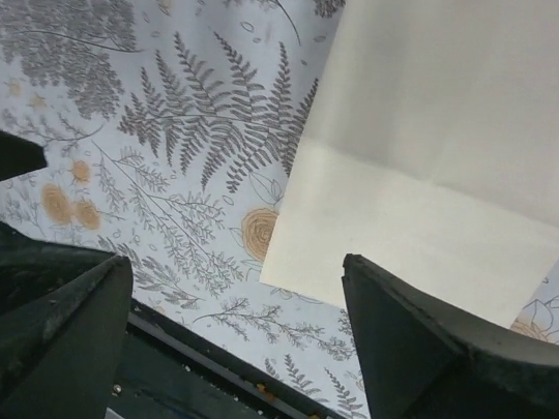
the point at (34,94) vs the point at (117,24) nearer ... The point at (117,24)
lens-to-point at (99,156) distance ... 340mm
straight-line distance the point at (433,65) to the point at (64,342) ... 197mm
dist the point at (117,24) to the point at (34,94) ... 115mm
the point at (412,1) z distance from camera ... 211mm
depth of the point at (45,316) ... 88mm
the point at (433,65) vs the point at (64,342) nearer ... The point at (64,342)
